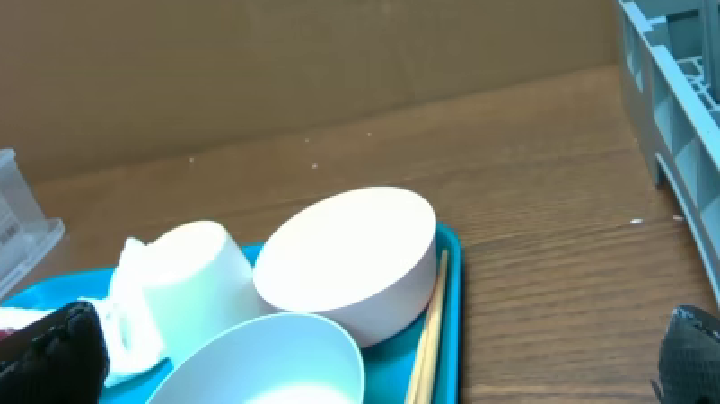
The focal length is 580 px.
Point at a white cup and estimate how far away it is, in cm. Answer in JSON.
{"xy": [200, 295], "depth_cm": 32.9}
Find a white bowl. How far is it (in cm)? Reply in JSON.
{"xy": [343, 266], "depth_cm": 35.2}
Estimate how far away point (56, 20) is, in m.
0.694
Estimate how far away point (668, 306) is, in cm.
30.8
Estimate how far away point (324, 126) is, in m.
0.681
